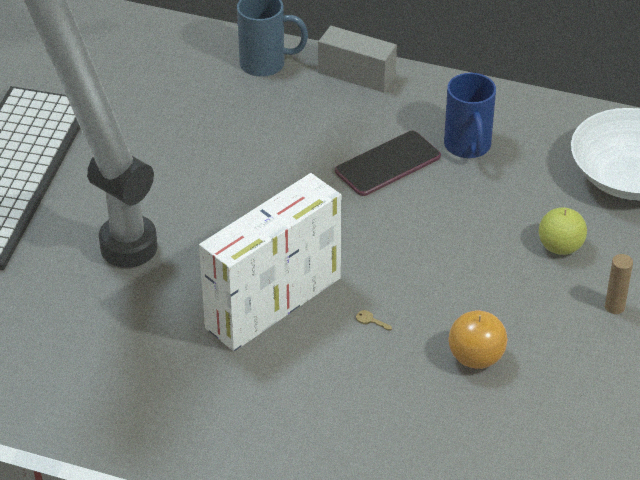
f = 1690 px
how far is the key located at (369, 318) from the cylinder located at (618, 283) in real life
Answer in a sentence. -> The distance is about 0.32 m.
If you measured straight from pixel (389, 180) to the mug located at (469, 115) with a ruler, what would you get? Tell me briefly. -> About 0.15 m apart.
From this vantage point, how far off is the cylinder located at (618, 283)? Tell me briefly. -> About 2.17 m from the camera.
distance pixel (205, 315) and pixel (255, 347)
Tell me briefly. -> Just about 0.08 m.
